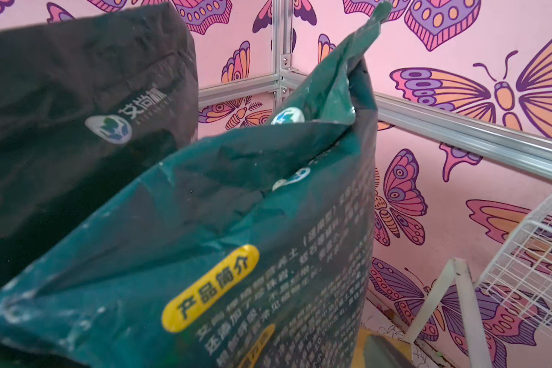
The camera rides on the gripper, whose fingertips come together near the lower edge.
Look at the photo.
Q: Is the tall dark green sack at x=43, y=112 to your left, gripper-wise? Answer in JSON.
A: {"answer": true}
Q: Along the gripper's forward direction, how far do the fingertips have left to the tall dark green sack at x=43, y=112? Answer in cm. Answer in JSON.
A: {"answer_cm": 4.1}
